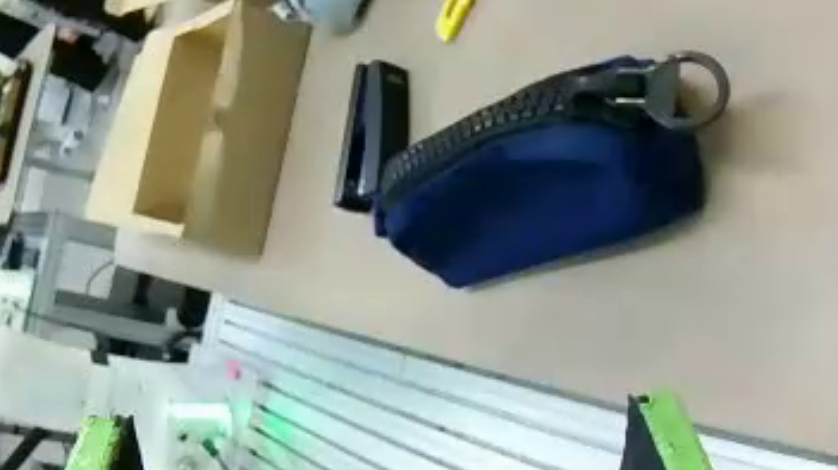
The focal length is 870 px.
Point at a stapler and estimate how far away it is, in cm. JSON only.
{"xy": [380, 87], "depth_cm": 66.9}
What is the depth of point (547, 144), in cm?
40.8
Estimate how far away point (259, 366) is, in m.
1.116
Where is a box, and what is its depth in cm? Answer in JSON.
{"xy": [211, 165], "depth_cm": 81.6}
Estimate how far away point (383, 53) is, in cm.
73.0
